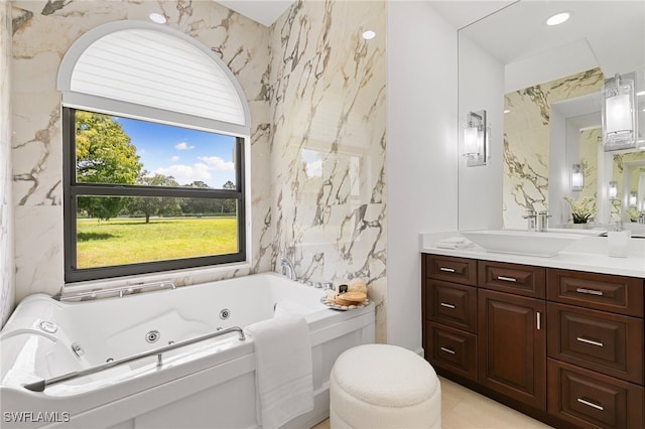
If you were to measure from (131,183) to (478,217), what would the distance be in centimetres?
296

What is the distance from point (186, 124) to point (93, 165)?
2.55 ft

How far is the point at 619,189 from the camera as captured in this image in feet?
6.13

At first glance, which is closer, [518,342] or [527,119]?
[518,342]

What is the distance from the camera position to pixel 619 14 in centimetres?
184

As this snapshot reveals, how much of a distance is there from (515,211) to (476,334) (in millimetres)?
1079

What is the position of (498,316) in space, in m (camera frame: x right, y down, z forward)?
(1.09, 0.63, 1.80)

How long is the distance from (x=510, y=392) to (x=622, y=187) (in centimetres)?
147

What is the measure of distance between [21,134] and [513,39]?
3.60 metres

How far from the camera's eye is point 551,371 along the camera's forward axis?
1.57 metres

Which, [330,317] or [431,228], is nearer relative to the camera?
[330,317]

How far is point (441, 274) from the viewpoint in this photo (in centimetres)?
209

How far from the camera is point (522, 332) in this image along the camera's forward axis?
168cm

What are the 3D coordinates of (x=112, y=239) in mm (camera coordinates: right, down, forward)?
(-1705, 200, 2361)

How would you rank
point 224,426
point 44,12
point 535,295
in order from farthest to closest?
point 44,12, point 535,295, point 224,426

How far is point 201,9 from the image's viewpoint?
8.48 ft

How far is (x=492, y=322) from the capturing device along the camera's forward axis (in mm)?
1824

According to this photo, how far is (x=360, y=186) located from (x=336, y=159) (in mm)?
340

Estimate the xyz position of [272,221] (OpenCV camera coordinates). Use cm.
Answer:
(-53, 7, 307)

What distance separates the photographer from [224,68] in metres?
2.73

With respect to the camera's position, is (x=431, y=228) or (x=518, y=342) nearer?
(x=518, y=342)

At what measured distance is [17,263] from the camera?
6.15 feet

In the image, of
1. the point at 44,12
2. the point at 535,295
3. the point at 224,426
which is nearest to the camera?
the point at 224,426
